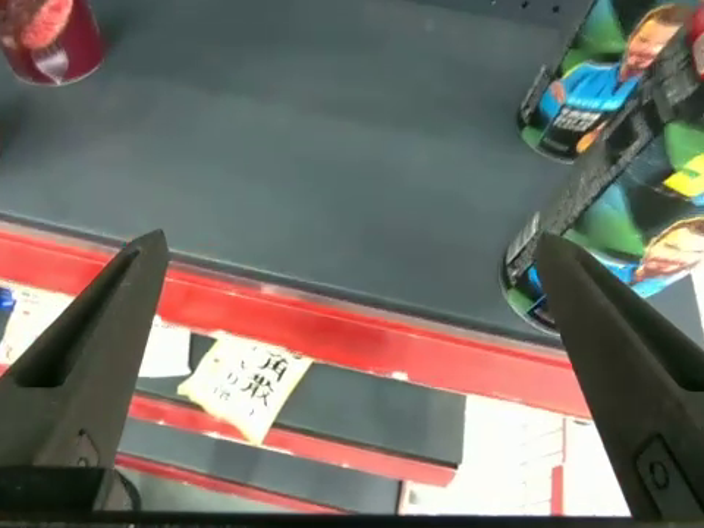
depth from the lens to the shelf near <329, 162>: 11.8 inches
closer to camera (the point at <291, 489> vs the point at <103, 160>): the point at <103, 160>
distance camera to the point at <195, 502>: 39.7 inches
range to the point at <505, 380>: 10.7 inches
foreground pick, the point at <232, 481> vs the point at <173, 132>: the point at <173, 132>
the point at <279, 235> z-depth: 10.4 inches
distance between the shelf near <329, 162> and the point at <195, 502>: 38.2 inches
